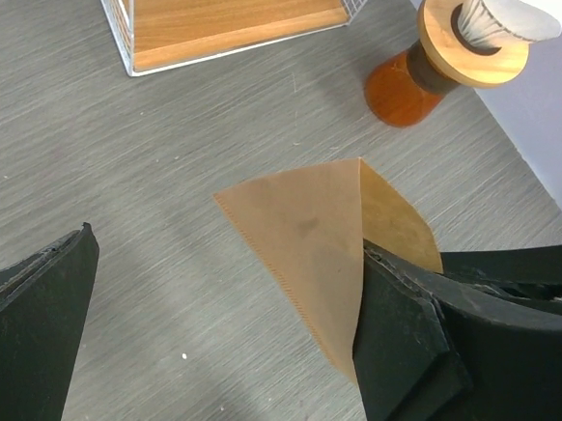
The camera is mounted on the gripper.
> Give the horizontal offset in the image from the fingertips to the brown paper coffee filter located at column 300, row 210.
Right 2.7 centimeters.
